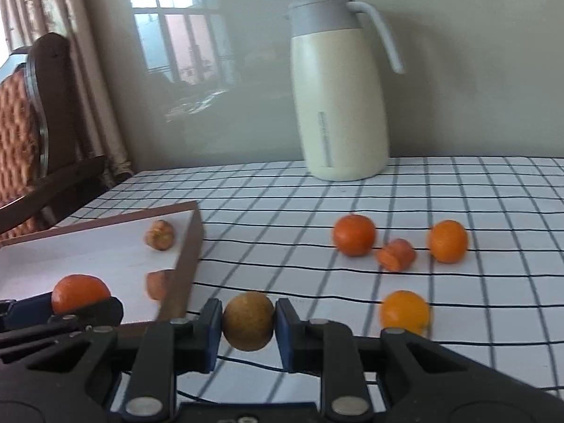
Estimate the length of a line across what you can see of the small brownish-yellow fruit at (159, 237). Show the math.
Physical size ≈ 3.4 cm
Edge pixels: (154, 248), (167, 222)
Size in pixels = √((167 − 154)² + (248 − 222)²) = 29 px
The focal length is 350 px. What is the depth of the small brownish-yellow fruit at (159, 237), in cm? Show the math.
Distance = focal length × physical size ÷ size in pixels = 350 × 3.4 ÷ 29 = 41.0 cm
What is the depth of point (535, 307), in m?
0.197
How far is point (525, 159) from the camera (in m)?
0.422
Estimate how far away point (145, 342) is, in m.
0.081
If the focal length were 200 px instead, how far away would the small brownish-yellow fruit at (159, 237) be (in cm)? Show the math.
Distance = focal length × physical size ÷ size in pixels = 200 × 3.4 ÷ 29 = 23.4 cm
